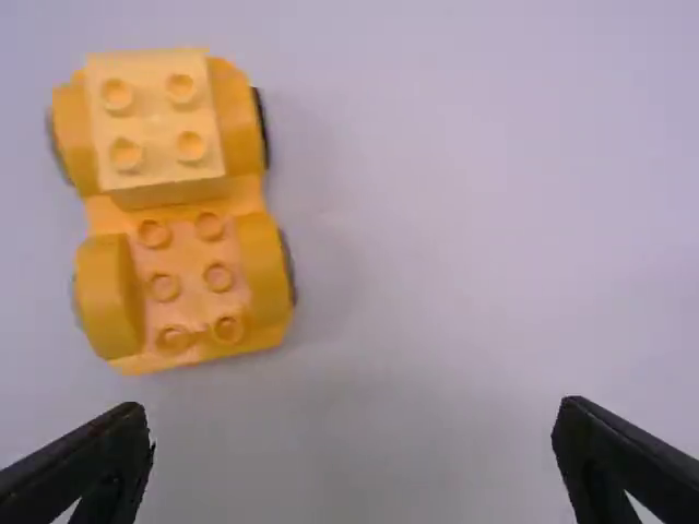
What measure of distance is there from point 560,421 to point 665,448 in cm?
2.5

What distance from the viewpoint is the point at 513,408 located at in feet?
0.531

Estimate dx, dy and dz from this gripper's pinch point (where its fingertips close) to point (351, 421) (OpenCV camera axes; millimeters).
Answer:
(-1, 19, 55)

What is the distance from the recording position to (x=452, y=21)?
0.600 ft

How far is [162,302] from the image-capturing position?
0.121 meters

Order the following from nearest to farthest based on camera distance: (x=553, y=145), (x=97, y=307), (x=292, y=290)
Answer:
(x=97, y=307)
(x=292, y=290)
(x=553, y=145)

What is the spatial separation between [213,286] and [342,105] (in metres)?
0.089

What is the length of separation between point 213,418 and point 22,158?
10.8cm

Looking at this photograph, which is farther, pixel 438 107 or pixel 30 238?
pixel 438 107

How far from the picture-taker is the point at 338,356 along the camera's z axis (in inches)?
5.99

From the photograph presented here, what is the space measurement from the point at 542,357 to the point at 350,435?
0.081 meters

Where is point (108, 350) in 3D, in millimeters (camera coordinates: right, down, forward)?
(-65, 23, 115)

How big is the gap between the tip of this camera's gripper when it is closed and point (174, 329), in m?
0.059

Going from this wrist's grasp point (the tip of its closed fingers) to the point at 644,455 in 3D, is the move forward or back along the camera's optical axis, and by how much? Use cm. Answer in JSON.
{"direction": "back", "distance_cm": 2.8}

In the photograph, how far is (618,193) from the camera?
7.32 inches

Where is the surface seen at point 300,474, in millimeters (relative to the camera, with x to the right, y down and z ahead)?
(-17, 70, 144)

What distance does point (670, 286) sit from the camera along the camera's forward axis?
18.4 centimetres

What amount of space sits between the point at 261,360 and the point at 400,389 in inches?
1.99

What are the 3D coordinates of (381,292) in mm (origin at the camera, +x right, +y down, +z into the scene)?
(11, 9, 159)

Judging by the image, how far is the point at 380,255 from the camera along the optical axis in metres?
0.161

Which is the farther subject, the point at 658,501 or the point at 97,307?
the point at 97,307

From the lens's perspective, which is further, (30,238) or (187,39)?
(187,39)

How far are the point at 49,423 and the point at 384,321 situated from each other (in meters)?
0.113

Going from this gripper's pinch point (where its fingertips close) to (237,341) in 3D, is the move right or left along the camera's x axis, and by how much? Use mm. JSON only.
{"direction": "left", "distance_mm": 33}

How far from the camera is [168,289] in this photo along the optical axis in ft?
0.400

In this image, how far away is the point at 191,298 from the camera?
0.123 m

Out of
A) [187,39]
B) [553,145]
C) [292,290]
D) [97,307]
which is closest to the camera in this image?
[97,307]
